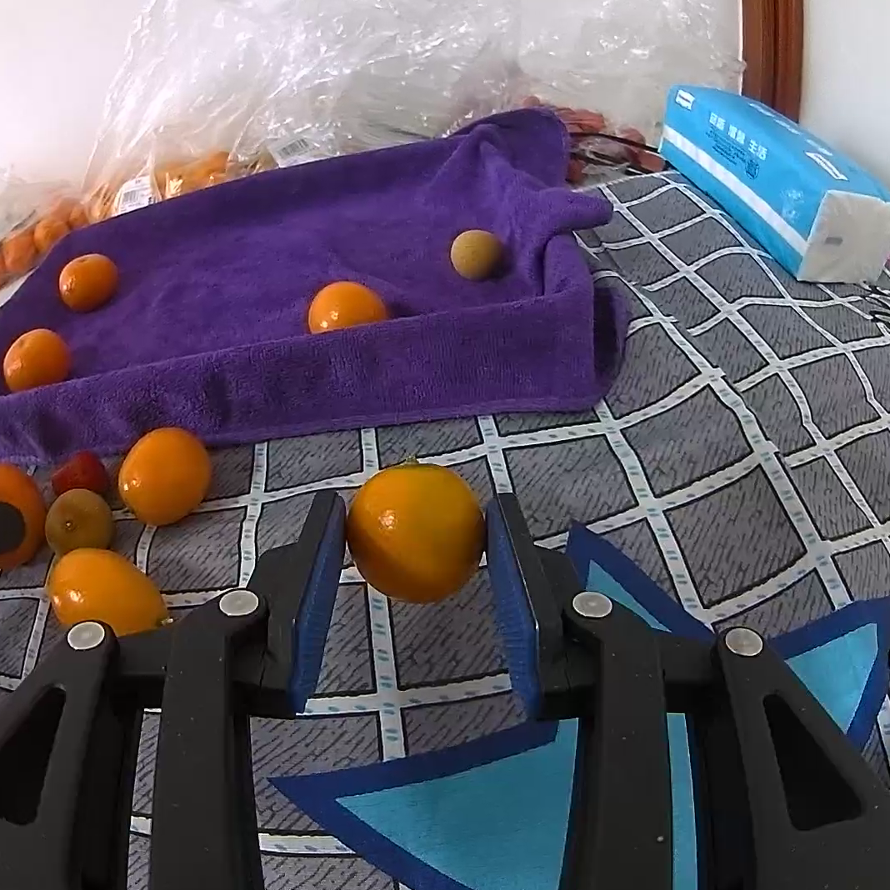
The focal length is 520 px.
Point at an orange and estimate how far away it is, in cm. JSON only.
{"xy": [412, 522], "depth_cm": 10.6}
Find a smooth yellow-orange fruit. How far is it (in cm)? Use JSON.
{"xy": [88, 586], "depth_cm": 12.1}
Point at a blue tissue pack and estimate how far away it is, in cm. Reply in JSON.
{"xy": [820, 213], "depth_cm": 17.6}
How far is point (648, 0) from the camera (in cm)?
31.6
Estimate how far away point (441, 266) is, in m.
0.254
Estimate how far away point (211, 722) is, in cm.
4.9
